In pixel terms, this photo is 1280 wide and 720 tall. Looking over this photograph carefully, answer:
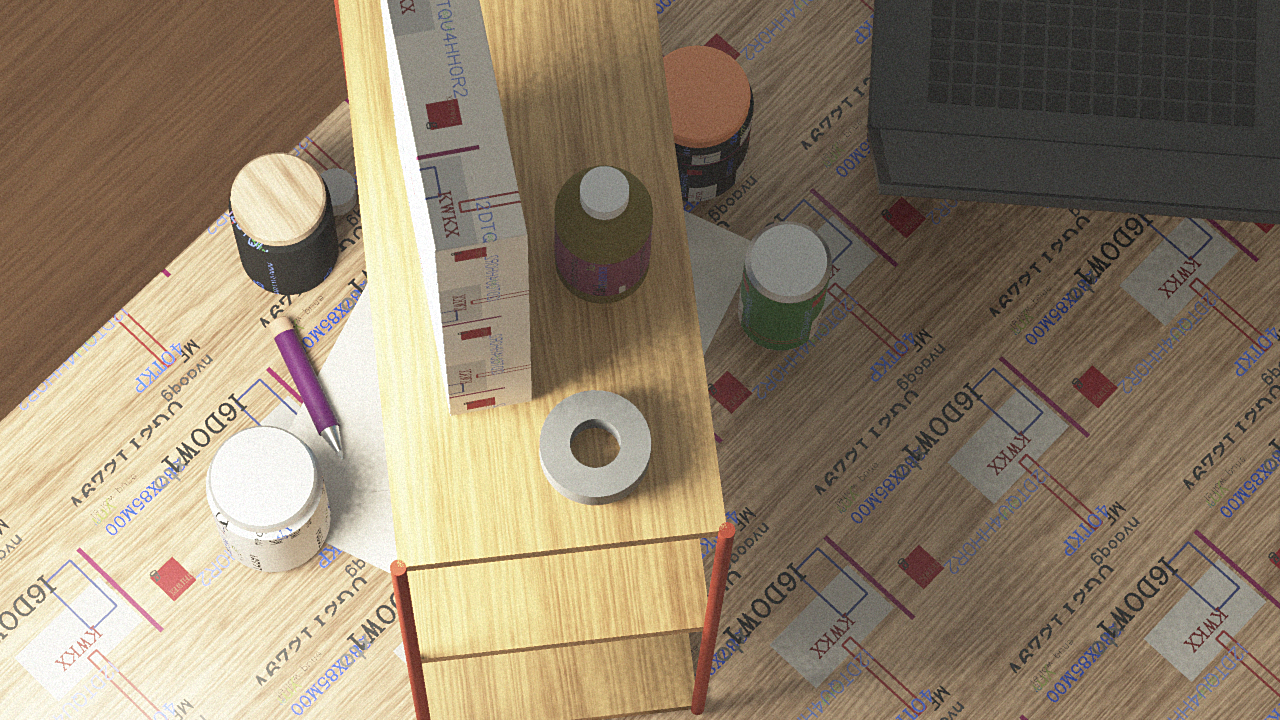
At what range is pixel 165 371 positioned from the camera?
276.7 centimetres

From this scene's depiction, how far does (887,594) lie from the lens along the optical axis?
2.72 metres

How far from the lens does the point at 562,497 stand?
2.22 m

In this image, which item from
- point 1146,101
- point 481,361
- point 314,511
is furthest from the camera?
point 1146,101

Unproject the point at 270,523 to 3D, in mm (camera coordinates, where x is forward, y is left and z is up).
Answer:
(2607, 272, -120)

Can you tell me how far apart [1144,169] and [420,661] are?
719mm

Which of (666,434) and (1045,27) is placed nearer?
(666,434)

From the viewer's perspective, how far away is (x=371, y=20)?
2315 mm

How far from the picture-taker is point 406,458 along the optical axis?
222.2cm

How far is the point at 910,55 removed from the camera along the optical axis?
2.85m

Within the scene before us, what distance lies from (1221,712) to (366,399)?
70.2cm

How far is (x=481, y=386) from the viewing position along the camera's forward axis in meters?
2.19

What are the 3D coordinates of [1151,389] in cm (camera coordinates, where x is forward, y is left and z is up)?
(278.0, -40.2, -2.3)

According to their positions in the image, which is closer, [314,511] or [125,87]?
[314,511]

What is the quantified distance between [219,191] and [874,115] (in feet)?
3.40

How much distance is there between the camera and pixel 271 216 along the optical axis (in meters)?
2.68

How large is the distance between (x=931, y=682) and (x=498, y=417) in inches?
23.70
